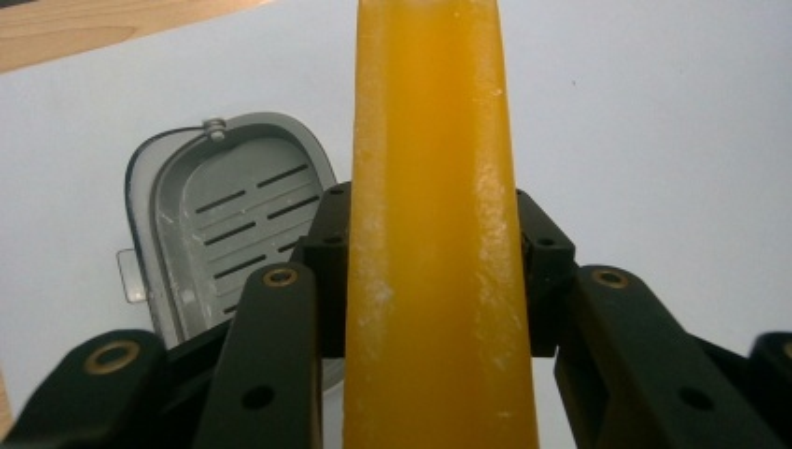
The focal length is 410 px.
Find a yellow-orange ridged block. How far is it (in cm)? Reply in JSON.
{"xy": [438, 393], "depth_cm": 6.7}
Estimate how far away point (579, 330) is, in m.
0.074
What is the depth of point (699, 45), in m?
0.305
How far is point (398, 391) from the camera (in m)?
0.068
